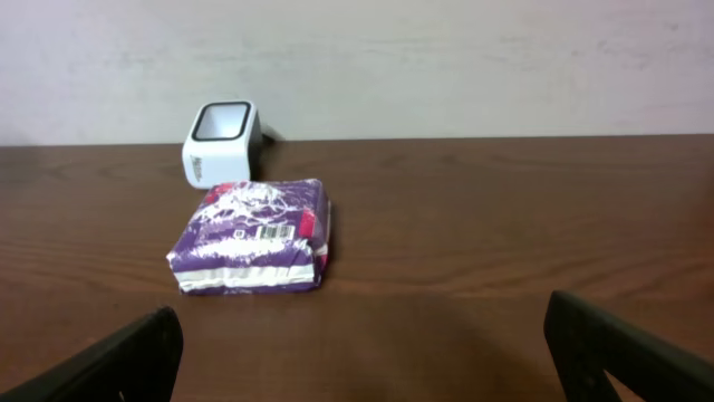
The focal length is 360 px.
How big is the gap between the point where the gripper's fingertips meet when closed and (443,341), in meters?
0.21

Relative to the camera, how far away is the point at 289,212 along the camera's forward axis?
329 mm

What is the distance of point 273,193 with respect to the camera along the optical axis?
0.34m

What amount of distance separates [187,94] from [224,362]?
1.551 feet

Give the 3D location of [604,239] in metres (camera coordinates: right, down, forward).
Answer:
(0.257, 0.041, 0.368)

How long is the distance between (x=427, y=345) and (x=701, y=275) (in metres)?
0.26

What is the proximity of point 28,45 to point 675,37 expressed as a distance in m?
0.97

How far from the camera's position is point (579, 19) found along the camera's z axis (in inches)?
19.74

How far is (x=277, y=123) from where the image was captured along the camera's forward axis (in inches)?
24.10

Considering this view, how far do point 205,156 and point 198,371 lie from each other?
28.4cm

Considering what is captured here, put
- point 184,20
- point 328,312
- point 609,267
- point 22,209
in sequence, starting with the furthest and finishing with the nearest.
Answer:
1. point 184,20
2. point 22,209
3. point 609,267
4. point 328,312

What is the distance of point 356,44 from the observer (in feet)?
1.76

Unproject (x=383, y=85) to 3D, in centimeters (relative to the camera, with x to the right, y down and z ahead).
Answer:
(4.6, -17.9, 56.7)

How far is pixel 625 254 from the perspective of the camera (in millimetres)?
349

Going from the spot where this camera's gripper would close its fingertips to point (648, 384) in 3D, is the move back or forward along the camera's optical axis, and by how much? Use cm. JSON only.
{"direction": "back", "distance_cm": 3.2}

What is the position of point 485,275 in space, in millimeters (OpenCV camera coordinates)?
(122, 70, 335)

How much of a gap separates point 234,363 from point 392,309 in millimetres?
130

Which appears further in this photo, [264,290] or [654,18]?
[654,18]

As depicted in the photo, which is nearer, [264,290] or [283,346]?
[283,346]

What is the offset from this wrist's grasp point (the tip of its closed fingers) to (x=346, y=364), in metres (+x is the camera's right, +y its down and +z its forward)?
(-0.005, 0.087, 0.171)

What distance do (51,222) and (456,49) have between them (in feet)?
1.93

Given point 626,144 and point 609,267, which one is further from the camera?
point 626,144

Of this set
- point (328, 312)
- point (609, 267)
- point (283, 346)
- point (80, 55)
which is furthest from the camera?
point (80, 55)

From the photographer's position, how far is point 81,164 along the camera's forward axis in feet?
1.92

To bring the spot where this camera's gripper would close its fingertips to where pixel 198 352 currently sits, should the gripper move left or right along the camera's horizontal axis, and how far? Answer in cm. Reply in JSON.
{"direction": "left", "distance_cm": 12.1}

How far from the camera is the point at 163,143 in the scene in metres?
0.64

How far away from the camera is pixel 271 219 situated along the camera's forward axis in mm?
322
